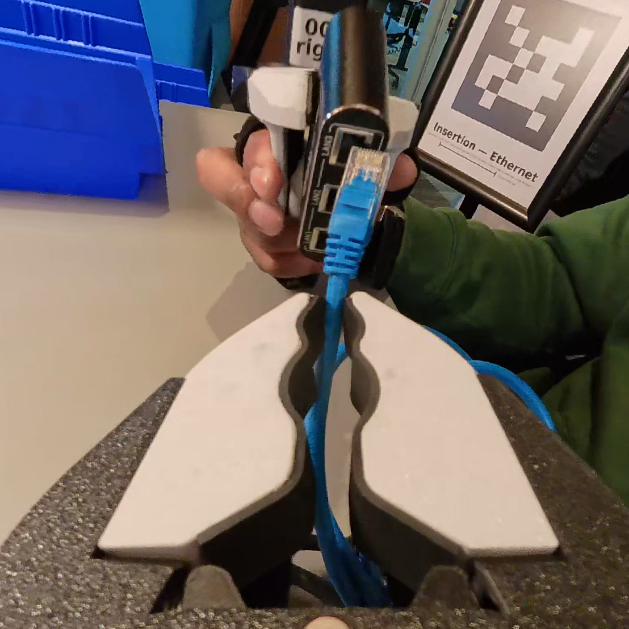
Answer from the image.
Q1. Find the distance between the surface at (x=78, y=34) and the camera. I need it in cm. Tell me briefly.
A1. That's 45.1 cm.

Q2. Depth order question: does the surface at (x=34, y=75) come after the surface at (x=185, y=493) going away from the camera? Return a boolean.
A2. True

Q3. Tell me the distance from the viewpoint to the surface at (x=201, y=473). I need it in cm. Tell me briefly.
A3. It's about 7.3 cm away.

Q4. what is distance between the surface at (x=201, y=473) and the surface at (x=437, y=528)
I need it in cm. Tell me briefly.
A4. That's roughly 3.8 cm.

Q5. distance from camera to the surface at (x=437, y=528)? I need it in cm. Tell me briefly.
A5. 6.4 cm or so.

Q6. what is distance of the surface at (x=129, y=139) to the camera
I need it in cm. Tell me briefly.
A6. The camera is 33.4 cm from the surface at (x=129, y=139).

